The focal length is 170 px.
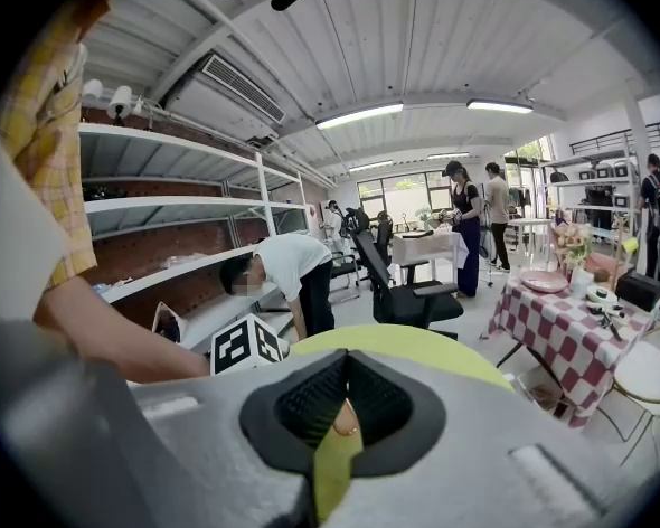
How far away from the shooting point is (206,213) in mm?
1412

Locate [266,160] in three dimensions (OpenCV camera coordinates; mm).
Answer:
(-1186, -1899, 2804)

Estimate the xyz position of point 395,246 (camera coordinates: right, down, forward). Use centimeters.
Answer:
(84.4, -22.8, 209.9)

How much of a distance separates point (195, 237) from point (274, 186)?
1.449 meters

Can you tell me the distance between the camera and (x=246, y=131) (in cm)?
184.2

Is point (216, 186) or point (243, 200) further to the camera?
point (216, 186)

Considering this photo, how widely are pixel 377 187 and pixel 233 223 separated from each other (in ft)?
13.544

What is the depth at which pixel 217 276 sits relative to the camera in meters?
1.764

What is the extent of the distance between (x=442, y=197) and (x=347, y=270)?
4.140 m

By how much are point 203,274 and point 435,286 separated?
2.074 meters

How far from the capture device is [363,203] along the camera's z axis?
15.939 ft

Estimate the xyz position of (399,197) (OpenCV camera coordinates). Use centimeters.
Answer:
(200.9, -195.6, 453.5)

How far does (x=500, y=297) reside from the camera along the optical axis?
63.6 cm

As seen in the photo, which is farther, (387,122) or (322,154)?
(322,154)

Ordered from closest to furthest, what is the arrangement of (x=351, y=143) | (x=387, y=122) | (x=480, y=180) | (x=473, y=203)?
(x=473, y=203)
(x=387, y=122)
(x=351, y=143)
(x=480, y=180)

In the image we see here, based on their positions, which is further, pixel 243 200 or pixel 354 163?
pixel 354 163

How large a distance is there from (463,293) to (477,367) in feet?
6.477

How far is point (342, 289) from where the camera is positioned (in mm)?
2875

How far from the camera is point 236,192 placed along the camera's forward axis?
81.03 inches

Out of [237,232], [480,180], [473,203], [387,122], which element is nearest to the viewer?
[473,203]

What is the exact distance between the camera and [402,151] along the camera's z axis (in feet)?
11.741

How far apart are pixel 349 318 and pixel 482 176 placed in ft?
19.800

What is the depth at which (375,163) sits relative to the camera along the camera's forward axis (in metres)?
4.071
